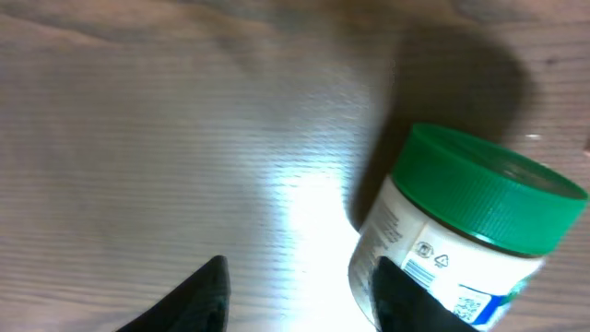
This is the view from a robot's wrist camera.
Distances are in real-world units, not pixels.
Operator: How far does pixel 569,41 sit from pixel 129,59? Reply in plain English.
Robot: Looks like 20.3 cm.
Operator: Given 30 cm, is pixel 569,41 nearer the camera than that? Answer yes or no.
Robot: Yes
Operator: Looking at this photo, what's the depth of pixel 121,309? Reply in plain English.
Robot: 22.1 cm.
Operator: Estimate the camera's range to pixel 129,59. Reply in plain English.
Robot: The camera is 14.8 cm from pixel 129,59.
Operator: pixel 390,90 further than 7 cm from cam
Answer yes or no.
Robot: Yes
